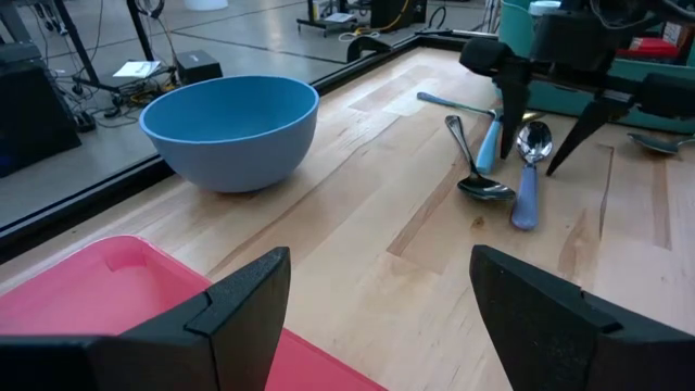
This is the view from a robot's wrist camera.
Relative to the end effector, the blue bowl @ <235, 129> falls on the left.
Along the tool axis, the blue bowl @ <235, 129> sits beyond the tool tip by 0.279 meters.
